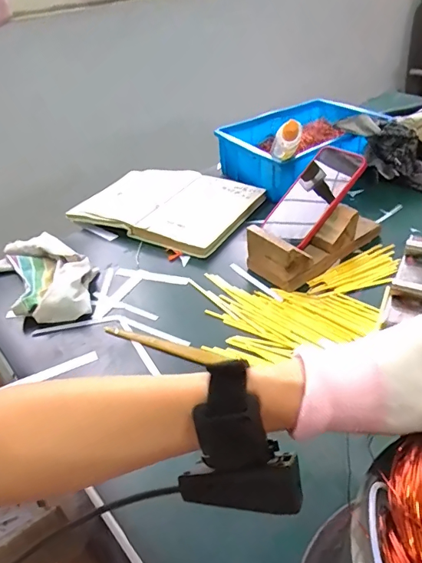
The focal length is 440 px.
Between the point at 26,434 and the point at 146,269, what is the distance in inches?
16.40

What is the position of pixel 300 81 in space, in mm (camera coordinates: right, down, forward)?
(400, -895, 1957)

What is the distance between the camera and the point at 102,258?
667 millimetres

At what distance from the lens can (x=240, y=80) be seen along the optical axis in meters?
1.827

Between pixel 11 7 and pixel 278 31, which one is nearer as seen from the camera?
pixel 11 7

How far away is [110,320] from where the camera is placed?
0.554m

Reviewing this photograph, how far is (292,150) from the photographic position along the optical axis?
0.655 metres

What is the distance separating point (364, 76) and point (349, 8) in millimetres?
318

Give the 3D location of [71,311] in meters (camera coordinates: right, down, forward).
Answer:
(-0.176, 0.038, 0.552)

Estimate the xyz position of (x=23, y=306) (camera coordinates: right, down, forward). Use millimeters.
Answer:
(-237, 32, 553)

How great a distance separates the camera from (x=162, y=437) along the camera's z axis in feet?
0.793

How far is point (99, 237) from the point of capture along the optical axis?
716 mm

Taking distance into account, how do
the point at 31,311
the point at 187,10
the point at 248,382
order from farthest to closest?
the point at 187,10
the point at 31,311
the point at 248,382

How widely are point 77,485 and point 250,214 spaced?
0.545m

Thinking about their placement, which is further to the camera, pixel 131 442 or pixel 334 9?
pixel 334 9

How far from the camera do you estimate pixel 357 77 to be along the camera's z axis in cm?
195.8

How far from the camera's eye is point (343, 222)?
1.961ft

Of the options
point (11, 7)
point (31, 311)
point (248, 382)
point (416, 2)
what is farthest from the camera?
point (416, 2)

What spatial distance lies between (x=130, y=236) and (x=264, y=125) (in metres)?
0.369

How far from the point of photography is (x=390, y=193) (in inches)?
29.83

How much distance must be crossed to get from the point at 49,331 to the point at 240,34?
149.6 cm

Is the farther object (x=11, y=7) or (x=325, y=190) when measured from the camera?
(x=11, y=7)

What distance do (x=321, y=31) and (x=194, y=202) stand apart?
4.715 feet
